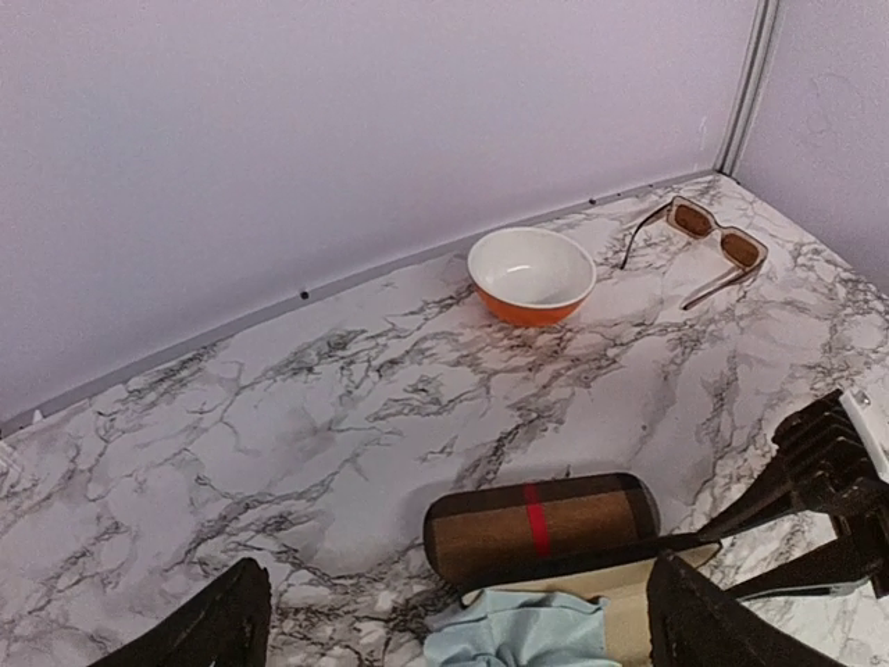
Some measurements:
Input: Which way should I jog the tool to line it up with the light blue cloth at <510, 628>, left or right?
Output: right
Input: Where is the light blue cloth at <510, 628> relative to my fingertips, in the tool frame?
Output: 0.03 m to the right / 0.17 m down / 0.09 m forward
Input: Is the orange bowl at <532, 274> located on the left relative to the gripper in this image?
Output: no
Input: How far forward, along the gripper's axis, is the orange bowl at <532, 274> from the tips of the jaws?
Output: 0.38 m
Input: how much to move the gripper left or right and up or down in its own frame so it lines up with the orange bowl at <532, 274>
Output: 0.08 m to the right / 0.04 m down
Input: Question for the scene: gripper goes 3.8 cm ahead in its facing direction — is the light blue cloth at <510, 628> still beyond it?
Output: yes
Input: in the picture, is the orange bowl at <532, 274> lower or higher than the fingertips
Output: higher
